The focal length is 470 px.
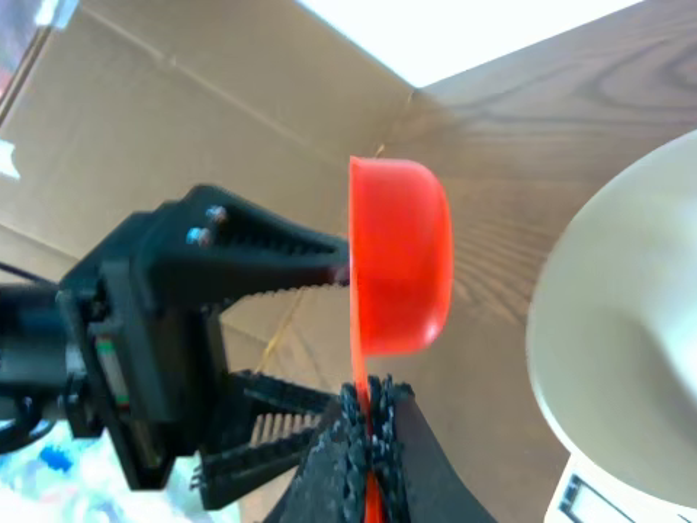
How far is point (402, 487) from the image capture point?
2.43 inches

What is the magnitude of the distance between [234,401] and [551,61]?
0.542m

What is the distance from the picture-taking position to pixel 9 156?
0.787 meters

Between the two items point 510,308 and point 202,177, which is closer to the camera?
point 510,308

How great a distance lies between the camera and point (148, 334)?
6.00 inches

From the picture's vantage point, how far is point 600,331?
0.834ft

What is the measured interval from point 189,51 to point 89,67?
166mm

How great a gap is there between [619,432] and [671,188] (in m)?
0.124

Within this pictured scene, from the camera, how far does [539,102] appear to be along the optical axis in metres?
0.539

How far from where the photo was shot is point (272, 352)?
955 millimetres

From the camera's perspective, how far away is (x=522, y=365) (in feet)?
1.240

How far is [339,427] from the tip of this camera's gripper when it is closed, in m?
0.013

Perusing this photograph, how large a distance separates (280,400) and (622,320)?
0.626 feet

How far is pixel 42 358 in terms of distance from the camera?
171 mm

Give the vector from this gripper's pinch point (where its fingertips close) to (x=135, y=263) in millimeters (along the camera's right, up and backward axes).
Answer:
(-65, 34, -47)

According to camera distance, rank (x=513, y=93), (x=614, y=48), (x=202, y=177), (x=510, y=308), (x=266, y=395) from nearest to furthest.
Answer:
(x=266, y=395), (x=510, y=308), (x=614, y=48), (x=513, y=93), (x=202, y=177)

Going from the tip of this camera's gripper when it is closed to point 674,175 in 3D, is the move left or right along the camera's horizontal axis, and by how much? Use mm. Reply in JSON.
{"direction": "right", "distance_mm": 162}

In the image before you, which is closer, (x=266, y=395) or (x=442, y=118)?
(x=266, y=395)

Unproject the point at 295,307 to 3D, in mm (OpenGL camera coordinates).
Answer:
(-107, -92, -958)

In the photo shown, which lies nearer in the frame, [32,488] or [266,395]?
[266,395]

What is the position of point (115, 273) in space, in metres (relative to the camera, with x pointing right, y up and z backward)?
(-0.071, -0.004, -0.144)

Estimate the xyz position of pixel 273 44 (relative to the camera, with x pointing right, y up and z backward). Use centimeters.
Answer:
(-13.7, 39.7, -86.0)

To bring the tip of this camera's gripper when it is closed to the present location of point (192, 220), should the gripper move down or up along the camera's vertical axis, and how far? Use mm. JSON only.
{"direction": "up", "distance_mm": 49}

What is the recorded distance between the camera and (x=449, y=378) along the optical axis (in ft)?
1.476

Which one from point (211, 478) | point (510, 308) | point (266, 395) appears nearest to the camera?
point (211, 478)

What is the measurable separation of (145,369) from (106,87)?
803mm

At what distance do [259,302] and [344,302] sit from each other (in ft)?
0.837
